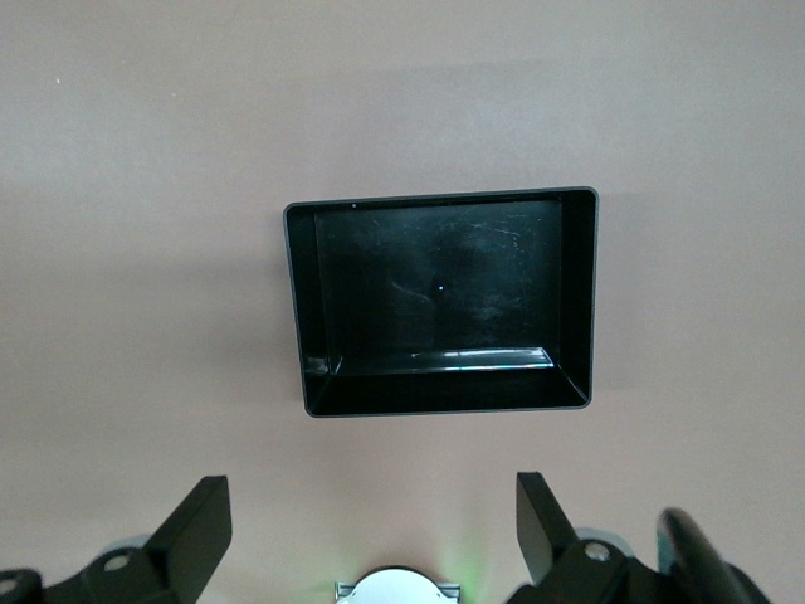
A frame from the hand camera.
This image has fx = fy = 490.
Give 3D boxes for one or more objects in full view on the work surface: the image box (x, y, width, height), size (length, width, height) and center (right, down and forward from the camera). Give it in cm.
1. black plastic tray: [284, 187, 313, 230]; [33.1, 24.3, 8.7]; [4.8, -0.3, 57.5] cm

